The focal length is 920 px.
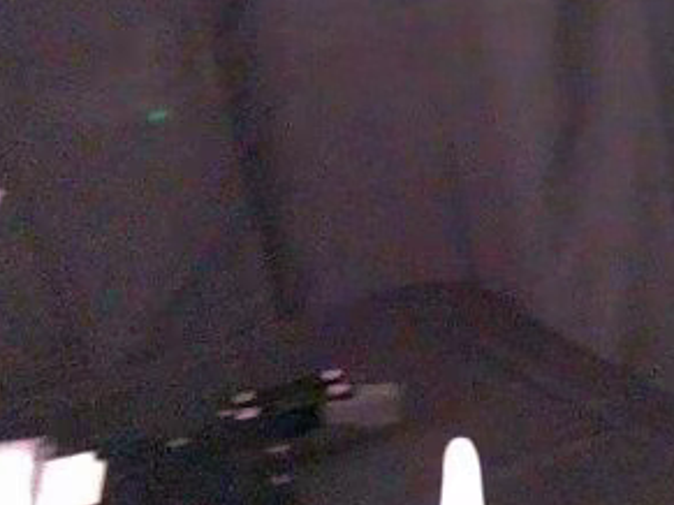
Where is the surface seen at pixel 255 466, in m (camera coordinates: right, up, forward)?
(-0.033, -0.089, 0.387)

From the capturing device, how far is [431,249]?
0.876 meters

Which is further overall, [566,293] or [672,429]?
[566,293]

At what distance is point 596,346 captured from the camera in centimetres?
89.3

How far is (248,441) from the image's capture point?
0.400 meters

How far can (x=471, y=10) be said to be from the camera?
794 millimetres

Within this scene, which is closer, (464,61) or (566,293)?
(464,61)

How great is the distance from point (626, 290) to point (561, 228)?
91 millimetres

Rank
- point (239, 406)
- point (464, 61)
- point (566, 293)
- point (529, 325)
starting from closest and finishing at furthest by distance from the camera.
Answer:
1. point (239, 406)
2. point (529, 325)
3. point (464, 61)
4. point (566, 293)

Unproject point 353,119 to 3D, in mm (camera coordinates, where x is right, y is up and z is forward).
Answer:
(16, 120, 820)

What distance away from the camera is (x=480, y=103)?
0.824m

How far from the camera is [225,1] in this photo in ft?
2.503

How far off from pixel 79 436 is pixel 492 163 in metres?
0.428

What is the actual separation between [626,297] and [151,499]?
0.613 meters

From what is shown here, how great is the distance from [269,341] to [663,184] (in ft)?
1.287

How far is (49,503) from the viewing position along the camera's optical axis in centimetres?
37.8

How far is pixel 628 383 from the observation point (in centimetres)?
63.5

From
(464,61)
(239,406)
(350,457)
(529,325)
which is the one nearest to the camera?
(239,406)

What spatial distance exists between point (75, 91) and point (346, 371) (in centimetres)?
31.7

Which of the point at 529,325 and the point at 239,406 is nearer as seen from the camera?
the point at 239,406

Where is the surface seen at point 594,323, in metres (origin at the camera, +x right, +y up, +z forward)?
(0.254, -0.069, 0.886)

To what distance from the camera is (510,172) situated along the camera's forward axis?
0.847 meters

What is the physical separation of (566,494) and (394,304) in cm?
34.8
